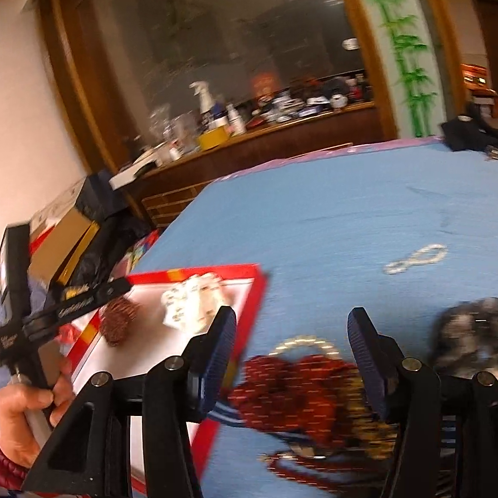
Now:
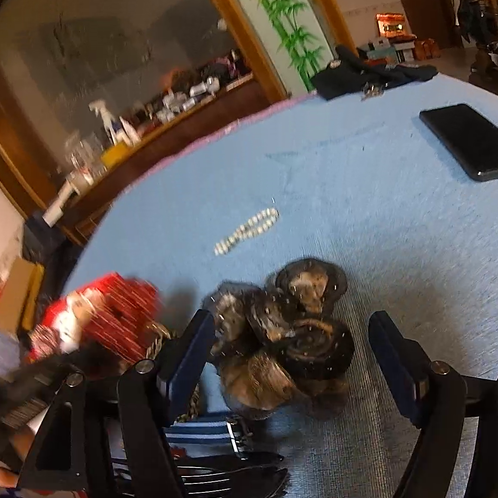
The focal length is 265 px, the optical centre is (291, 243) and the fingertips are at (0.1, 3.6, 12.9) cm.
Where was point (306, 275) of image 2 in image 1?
out of view
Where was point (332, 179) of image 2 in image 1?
[485, 230]
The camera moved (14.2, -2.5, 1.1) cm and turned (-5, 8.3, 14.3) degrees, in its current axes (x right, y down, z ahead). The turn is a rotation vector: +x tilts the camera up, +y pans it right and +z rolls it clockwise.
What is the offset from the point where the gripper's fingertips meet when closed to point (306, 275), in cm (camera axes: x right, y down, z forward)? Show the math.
Match in image 1: out of view, so can't triangulate
Depth by eye ≈ 14.1 cm
Right of the camera = (x - centre x) * depth / focal length = (306 - 291) * 14.1 / 265 = 0.8 cm
Down from the camera = (y - centre y) * depth / focal length = (275 - 243) * 14.1 / 265 = 1.7 cm
Offset = (right, down, depth) - fingertips = (0.8, 1.7, 14.1) - (0.1, 3.6, 12.9) = (0.7, -1.9, 1.2) cm
Is that point where the fingertips would close? no
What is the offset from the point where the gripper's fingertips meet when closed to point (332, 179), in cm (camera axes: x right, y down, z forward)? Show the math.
Match in image 1: (485, 230)
Lens distortion: too large to triangulate
Depth by eye ≈ 27.7 cm
Right of the camera ≈ 4.4 cm
Down from the camera ≈ -7.0 cm
Offset = (right, down, depth) - fingertips = (4.4, -7.0, 27.7) - (0.1, 3.6, 12.9) = (4.3, -10.6, 14.8) cm
Is that point where the fingertips would close? no
